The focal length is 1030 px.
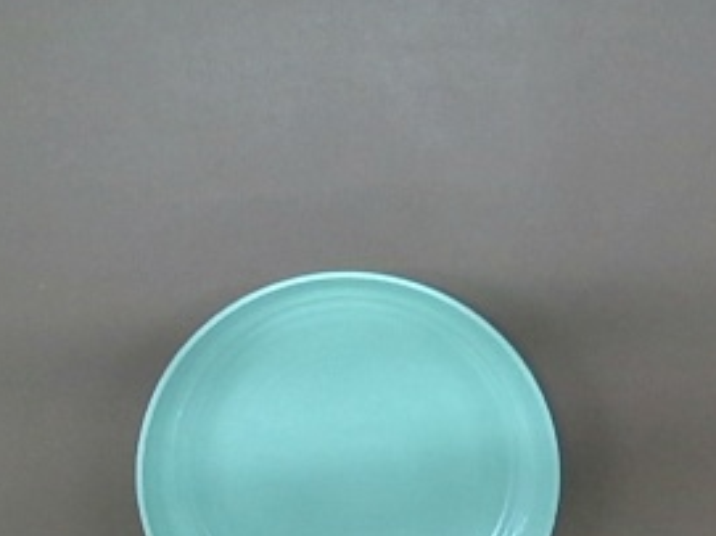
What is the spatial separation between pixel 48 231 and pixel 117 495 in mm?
133

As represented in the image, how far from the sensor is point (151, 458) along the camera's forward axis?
1.581 feet

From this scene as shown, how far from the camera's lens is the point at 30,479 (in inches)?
19.96

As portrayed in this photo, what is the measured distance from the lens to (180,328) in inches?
19.55

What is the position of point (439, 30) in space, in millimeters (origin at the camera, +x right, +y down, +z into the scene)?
(38, -109, 477)

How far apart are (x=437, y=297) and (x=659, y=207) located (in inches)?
4.55

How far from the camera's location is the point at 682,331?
48.8 cm

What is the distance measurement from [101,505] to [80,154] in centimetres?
17.1

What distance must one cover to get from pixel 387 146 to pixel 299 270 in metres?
0.072

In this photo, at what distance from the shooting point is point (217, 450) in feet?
1.635

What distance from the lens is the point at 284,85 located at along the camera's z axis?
0.483 meters

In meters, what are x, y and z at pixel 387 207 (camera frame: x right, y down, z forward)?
(0.014, -0.028, 0.487)

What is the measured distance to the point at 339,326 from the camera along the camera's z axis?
491 mm

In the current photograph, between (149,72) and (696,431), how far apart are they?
31.3 cm

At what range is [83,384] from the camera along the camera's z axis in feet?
1.644

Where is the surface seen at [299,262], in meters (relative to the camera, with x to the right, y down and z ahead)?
(-0.027, -0.002, 0.491)

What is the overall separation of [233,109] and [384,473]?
189 millimetres

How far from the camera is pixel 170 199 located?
1.608 ft
